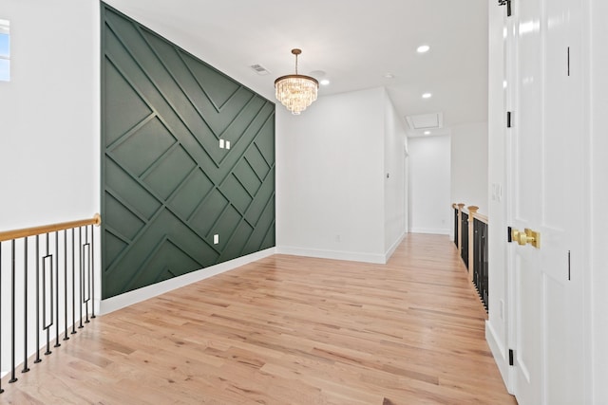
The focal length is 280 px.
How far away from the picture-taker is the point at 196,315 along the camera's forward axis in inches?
106

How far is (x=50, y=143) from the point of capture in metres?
2.50

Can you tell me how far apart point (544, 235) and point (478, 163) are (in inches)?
267

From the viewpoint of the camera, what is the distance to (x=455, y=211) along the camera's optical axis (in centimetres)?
627

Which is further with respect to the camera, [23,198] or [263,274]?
[263,274]

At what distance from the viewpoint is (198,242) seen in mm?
3809

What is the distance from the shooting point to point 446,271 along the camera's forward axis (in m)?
4.21

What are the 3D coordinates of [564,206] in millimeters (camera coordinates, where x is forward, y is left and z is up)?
(933, -868, -13)

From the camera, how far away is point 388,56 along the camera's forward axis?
371cm

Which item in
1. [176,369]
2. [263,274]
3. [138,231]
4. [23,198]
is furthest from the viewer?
[263,274]

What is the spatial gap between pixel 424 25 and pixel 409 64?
0.93 meters

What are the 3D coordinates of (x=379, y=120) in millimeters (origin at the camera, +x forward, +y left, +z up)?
(4754, -1281, 1386)

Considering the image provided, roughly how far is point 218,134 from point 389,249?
364 centimetres

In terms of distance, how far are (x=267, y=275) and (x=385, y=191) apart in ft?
8.04

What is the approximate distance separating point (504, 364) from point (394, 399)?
0.72m

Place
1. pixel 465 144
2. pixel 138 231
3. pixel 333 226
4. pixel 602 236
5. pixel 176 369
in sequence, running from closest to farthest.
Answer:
pixel 602 236 < pixel 176 369 < pixel 138 231 < pixel 333 226 < pixel 465 144

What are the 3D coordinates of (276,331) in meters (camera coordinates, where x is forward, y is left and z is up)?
(2.35, 0.23, -1.08)

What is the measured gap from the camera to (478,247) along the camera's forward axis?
3.26 metres

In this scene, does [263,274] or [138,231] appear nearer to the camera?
[138,231]

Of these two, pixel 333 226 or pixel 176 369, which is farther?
pixel 333 226

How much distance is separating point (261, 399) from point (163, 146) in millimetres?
2853

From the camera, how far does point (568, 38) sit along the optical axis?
2.92 ft

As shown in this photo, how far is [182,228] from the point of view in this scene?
357 centimetres
